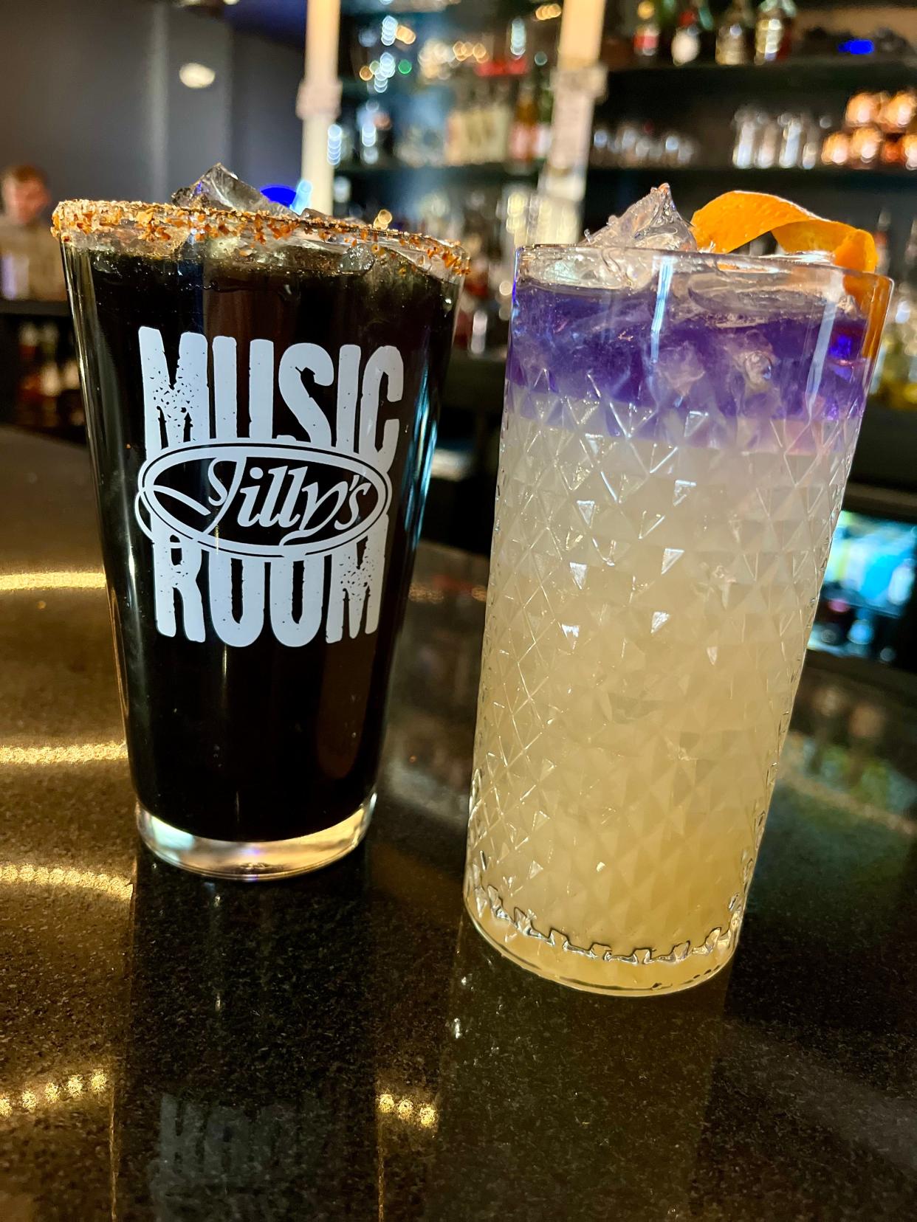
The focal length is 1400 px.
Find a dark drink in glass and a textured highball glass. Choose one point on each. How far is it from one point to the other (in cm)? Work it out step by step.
Dark drink in glass: pixel (255, 505), depth ~ 29.6 cm
Textured highball glass: pixel (656, 596), depth ~ 29.4 cm
Offset across the image ~ 8.7 cm
Depth offset = 29.6 - 29.4 = 0.2 cm
Total distance = sqrt(offset across the image**2 + depth offset**2) = sqrt(8.7**2 + 0.2**2) = 8.7 cm
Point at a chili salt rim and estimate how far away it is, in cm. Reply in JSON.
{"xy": [235, 225], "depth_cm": 27.8}
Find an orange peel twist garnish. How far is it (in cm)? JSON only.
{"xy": [796, 240], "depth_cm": 31.1}
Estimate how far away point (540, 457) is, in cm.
30.5
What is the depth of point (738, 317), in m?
0.278
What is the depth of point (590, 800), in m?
0.307
